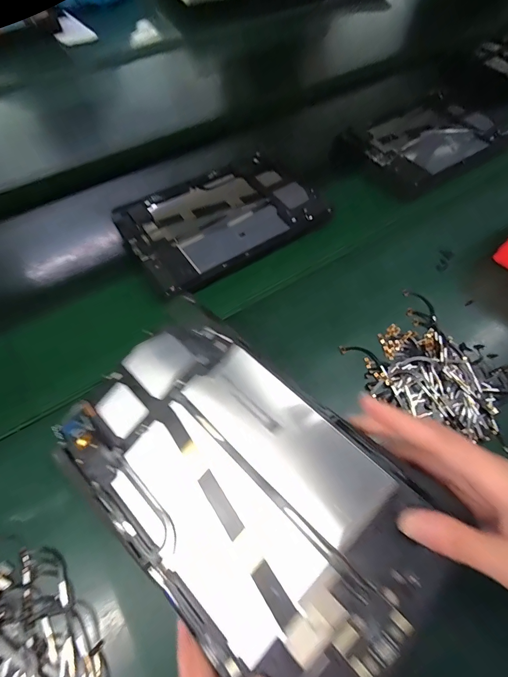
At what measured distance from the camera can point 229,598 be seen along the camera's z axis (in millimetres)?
206

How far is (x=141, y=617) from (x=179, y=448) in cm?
12.5

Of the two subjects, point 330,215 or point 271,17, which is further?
point 271,17

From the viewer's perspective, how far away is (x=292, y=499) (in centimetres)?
21.6

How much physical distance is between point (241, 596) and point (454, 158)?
58.0cm

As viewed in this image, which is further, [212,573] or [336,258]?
[336,258]

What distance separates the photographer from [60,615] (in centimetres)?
23.9

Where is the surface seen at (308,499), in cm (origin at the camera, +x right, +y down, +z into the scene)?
(3.3, 10.0, 21.5)

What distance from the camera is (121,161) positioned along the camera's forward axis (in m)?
0.875

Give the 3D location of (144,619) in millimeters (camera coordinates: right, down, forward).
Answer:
(-78, 199, 242)

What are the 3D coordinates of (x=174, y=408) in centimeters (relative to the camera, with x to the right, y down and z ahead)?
(-5.8, 5.0, 24.4)

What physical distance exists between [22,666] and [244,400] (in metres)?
0.230

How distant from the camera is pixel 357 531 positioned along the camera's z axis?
0.204m

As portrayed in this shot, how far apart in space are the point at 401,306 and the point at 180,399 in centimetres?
27.1

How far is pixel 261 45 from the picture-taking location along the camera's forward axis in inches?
32.45

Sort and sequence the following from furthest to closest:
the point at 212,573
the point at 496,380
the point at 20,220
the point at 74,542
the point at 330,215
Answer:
the point at 20,220, the point at 330,215, the point at 496,380, the point at 74,542, the point at 212,573

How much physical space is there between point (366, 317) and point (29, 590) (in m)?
0.377

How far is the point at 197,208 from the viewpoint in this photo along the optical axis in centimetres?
42.6

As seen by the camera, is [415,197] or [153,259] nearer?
[153,259]

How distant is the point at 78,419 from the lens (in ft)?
0.820

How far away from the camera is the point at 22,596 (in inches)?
9.54

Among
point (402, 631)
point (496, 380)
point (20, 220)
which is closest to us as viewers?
point (402, 631)

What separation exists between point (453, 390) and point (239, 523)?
0.800 feet
